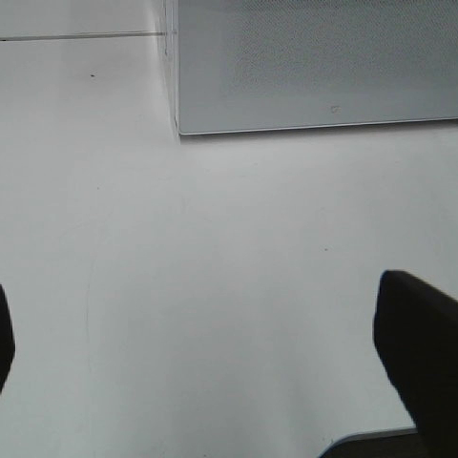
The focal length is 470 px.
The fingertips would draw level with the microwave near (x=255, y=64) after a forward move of 40.0 cm.
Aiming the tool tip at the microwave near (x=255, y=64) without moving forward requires 6.7 cm right and 3.9 cm up.
